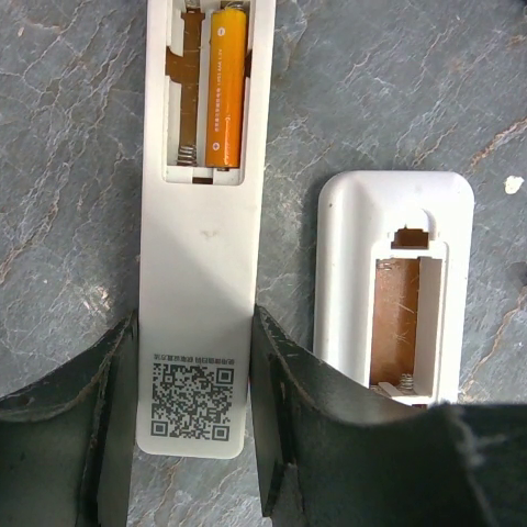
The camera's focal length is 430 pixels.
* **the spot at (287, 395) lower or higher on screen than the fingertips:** lower
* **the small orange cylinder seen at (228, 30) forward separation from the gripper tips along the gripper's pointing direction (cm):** 4.6
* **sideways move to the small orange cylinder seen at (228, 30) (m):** right by 0.010
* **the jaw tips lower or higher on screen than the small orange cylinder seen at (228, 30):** lower
